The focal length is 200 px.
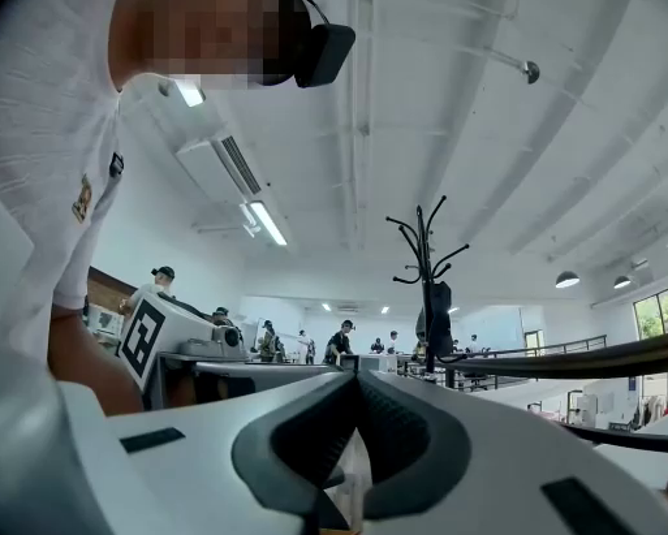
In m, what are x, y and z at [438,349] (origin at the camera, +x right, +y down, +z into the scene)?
(0.384, 0.306, 0.637)

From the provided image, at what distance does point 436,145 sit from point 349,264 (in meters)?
3.239

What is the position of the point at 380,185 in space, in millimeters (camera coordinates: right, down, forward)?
(821, -1484, 3342)

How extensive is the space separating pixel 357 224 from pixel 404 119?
7.261ft

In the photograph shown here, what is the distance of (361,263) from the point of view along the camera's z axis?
4.886m

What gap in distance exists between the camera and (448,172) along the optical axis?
2833 mm

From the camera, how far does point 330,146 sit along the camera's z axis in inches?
106.68

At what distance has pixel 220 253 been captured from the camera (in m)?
4.383

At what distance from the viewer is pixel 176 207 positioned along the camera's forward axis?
310.3 cm

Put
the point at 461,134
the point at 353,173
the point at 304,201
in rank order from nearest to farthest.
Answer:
the point at 461,134 → the point at 353,173 → the point at 304,201

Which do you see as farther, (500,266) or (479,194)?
(500,266)

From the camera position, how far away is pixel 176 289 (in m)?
3.182

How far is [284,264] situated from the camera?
516.4 cm

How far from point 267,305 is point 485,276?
19.221ft

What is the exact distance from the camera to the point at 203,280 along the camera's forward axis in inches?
152.61

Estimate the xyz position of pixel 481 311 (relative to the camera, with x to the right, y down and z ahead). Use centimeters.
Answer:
(411.7, 122.5, 458.1)

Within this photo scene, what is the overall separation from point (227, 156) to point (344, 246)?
342.7 cm

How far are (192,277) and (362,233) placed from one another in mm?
3746

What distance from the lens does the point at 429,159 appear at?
2.739m

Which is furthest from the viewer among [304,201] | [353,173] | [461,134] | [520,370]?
[304,201]

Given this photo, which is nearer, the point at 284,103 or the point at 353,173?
the point at 284,103

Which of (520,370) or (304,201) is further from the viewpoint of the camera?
(304,201)

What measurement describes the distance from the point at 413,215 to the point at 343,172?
1.856m
